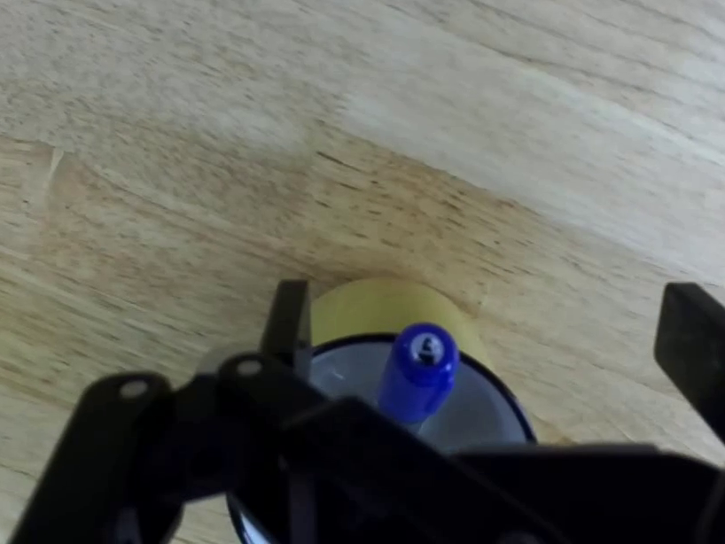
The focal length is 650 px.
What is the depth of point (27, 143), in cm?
26.5
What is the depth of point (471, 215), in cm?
26.6
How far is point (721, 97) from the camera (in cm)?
25.4
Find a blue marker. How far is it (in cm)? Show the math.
Pixel: (420, 369)
Endpoints: (386, 364), (452, 386)
Size in pixels = √((452 − 386)² + (386 − 364)²) = 70 px
True size ≈ 1.8 cm
Distance = focal length × true size / size in pixels = 650 × 1.8 / 70 = 16.7 cm
